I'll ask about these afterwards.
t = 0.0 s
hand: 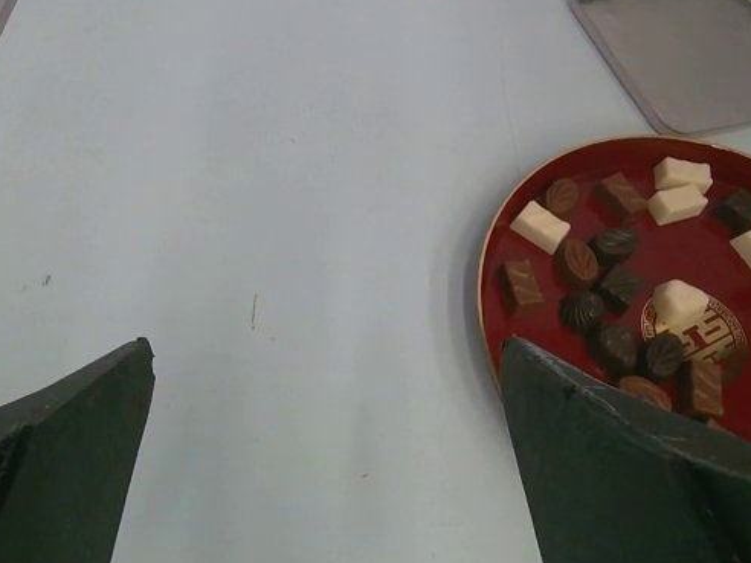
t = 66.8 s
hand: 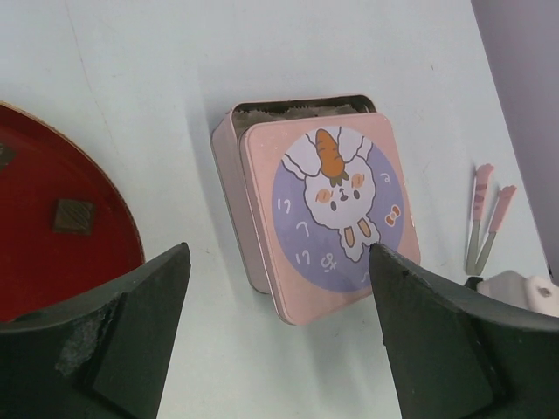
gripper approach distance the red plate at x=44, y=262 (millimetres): 53
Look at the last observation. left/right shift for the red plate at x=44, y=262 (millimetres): 179 left
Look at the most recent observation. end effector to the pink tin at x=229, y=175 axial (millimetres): 150
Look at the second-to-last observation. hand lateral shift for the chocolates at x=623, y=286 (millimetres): 194 right
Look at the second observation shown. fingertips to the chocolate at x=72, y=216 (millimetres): 200
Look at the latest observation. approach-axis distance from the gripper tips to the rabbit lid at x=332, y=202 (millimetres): 130
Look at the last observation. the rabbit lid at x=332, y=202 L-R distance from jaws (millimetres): 49 right
